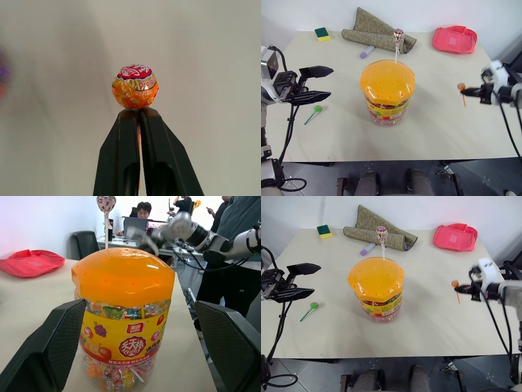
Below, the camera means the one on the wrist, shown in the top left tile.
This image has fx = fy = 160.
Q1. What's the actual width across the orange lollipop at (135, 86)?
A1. 1.0 inches

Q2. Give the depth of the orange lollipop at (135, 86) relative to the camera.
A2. 3.4 inches

